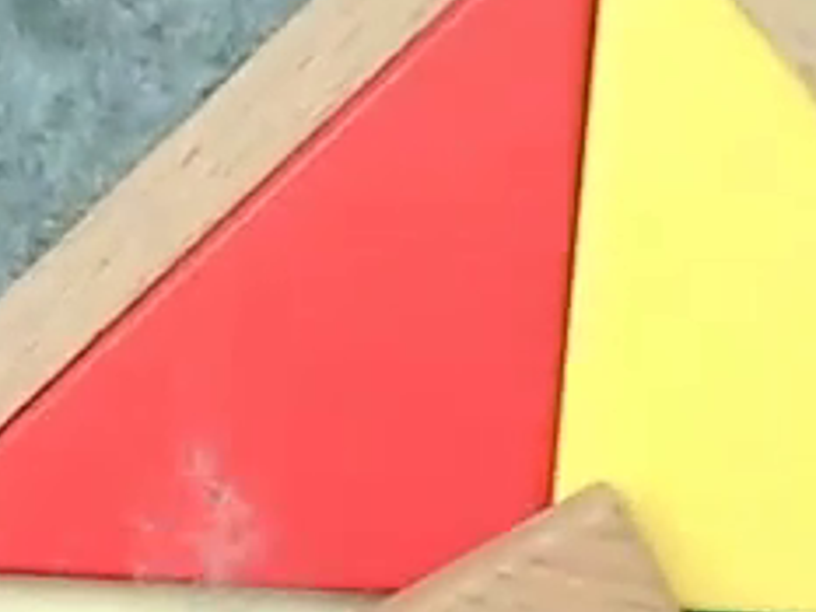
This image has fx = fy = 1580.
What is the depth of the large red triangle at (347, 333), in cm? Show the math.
Real size ≈ 4.0 cm
Edge pixels: (235, 215), (519, 515)
Apparent size = sqrt((519 - 235)^2 + (515 - 215)^2) = 413 px
Distance from the camera = focal length * real size / apparent size = 1580 * 4.0 / 413 = 15.3 cm
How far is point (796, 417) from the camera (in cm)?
15.1
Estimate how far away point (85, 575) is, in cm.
16.0
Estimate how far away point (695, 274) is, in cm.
14.9
